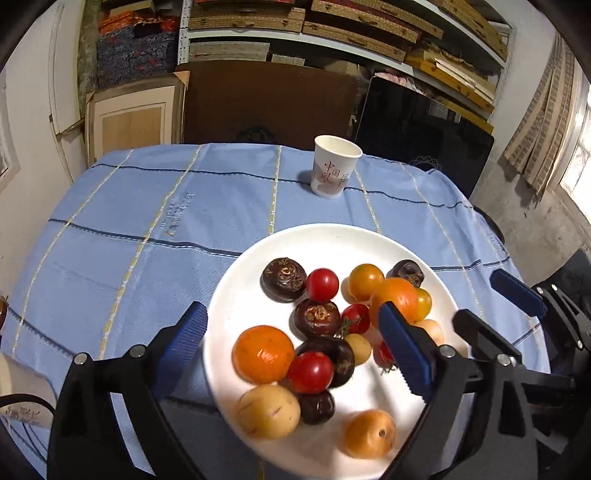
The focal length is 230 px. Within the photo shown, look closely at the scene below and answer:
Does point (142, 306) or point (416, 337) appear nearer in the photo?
point (416, 337)

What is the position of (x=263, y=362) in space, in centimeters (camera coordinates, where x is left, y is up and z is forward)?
(1.9, -8.0, 13.7)

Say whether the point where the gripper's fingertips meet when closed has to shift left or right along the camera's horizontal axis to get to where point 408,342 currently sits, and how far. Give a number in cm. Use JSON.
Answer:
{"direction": "right", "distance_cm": 4.8}

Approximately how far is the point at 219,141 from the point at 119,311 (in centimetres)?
105.2

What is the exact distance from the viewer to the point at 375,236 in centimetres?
25.8

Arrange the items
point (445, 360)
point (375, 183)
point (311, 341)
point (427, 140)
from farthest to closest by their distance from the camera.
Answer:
point (427, 140)
point (375, 183)
point (311, 341)
point (445, 360)

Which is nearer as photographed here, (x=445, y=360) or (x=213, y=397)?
(x=445, y=360)

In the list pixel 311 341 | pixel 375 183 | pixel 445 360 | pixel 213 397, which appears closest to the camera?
pixel 445 360

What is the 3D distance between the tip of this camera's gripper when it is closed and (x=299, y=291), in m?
0.073

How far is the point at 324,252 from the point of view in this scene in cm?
25.0

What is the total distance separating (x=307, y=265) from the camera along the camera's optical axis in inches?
9.41

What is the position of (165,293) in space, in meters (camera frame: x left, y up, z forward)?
(0.127, -0.050, 0.199)

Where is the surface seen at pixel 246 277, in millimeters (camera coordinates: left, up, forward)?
(41, -30, 200)

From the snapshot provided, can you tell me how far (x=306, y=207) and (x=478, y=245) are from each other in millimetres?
354

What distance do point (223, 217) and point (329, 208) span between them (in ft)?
0.511

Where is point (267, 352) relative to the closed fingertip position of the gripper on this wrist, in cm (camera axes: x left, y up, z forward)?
(1.6, -3.9, 1.0)

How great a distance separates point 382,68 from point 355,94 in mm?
259

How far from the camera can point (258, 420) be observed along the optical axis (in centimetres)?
10.7

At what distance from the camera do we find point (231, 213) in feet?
0.962

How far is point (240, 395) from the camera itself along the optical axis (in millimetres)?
133

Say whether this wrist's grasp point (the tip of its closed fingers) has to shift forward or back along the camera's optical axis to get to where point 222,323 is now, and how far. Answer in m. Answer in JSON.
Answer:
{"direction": "forward", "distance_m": 0.033}

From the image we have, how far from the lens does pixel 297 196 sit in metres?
0.344

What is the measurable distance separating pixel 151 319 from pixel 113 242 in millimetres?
128

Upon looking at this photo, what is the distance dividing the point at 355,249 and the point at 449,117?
49.21 inches

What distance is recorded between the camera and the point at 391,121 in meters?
0.949

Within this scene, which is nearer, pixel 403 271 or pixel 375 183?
pixel 403 271

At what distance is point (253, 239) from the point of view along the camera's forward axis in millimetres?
271
